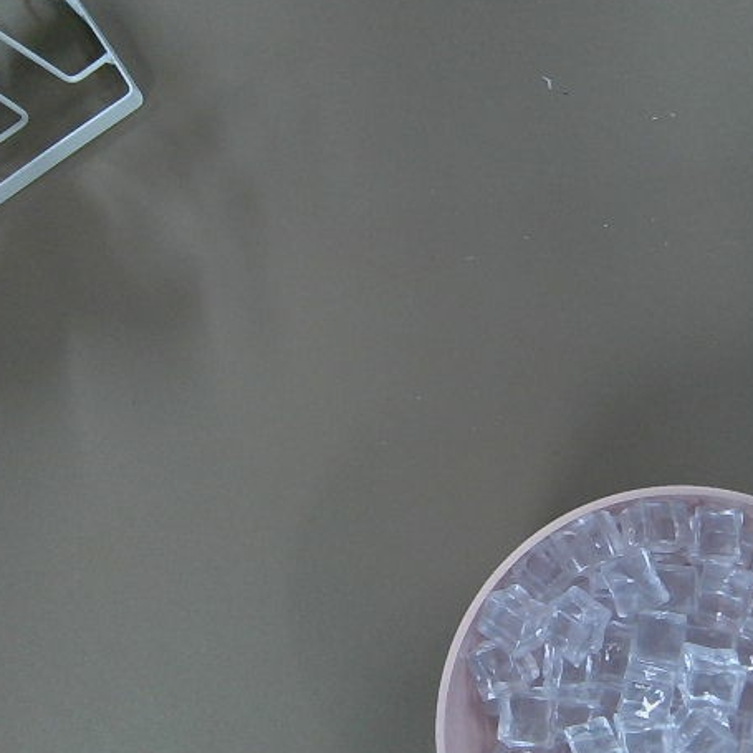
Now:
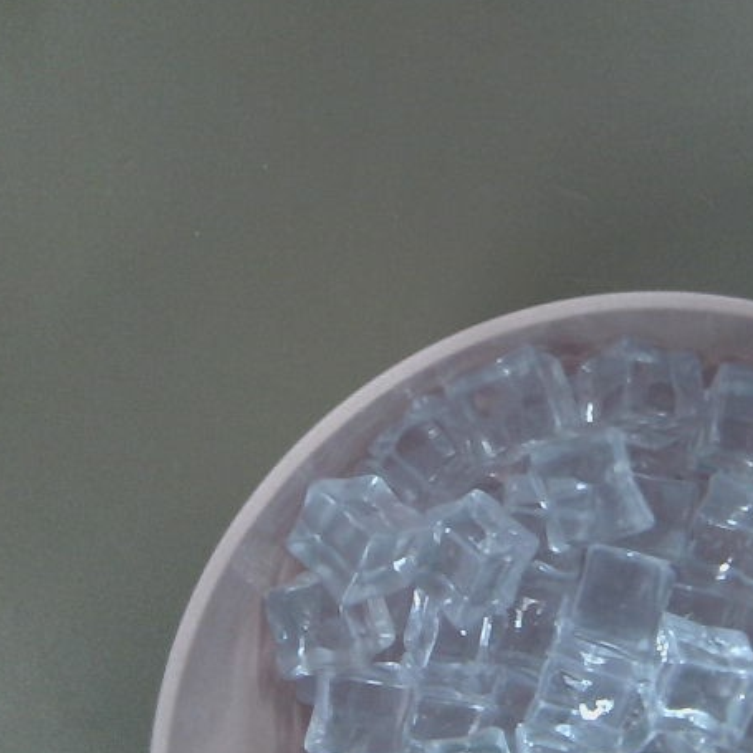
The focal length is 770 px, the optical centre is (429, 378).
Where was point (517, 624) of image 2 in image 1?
[606, 658]
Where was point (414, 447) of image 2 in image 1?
[535, 564]
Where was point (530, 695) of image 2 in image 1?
[618, 697]
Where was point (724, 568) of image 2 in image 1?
[718, 614]
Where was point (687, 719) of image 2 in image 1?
[707, 700]
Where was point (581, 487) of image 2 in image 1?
[630, 581]
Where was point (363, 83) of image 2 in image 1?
[470, 339]
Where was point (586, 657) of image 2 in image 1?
[646, 672]
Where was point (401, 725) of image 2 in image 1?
[550, 720]
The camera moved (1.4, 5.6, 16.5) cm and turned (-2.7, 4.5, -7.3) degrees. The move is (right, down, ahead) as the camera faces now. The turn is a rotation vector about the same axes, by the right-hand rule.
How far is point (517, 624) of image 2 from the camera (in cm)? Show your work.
Match in image 1: (606, 658)
Lens distortion: small
Corrected for the turn = (606, 658) rotated by (2.7, -4.5, 7.3) degrees = (508, 630)
Disparity in x = 508 - 517 = -9 px, too small to triangulate
Depth by eye ≈ 19.1 cm
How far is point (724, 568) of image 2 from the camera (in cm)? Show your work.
Match in image 1: (718, 614)
Lens distortion: small
Corrected for the turn = (718, 614) rotated by (2.7, -4.5, 7.3) degrees = (619, 599)
Disparity in x = 619 - 724 = -105 px
Pixels from centre = 619 - 429 = 190 px
Depth = (focal length × move right - pixels from centre × move ahead) / disparity = (770 × 1.4 - 190 × 16.5) / (-105) = (1078 - 3135) / (-105) = -2057 / (-105) = 19.6 cm
